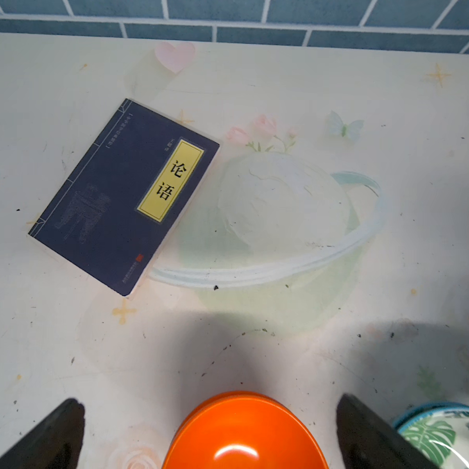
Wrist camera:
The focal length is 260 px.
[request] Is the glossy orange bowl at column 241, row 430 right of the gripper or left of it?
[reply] right
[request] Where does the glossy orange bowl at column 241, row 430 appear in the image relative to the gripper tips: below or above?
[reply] below
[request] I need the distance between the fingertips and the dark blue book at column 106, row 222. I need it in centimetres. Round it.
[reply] 22
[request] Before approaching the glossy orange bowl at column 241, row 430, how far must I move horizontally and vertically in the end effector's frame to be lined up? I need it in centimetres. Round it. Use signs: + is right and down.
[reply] [3, 13]
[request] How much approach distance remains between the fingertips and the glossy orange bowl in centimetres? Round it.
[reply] 7
